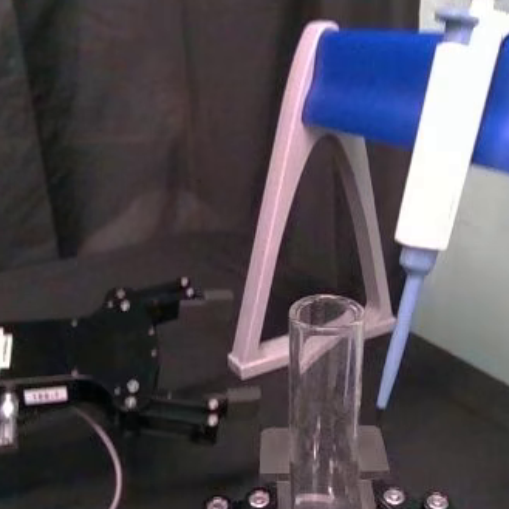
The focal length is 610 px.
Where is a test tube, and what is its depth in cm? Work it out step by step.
Position in the image: (317, 334)
Endpoints: (290, 432), (356, 432)
Size in pixels = 356 - 290 = 66 px
Actual size ≈ 1.5 cm
Distance from the camera = focal length * actual size / size in pixels = 610 * 1.5 / 66 = 13.9 cm
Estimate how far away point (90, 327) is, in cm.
33.8
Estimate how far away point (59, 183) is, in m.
0.721
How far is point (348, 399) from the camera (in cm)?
13.5
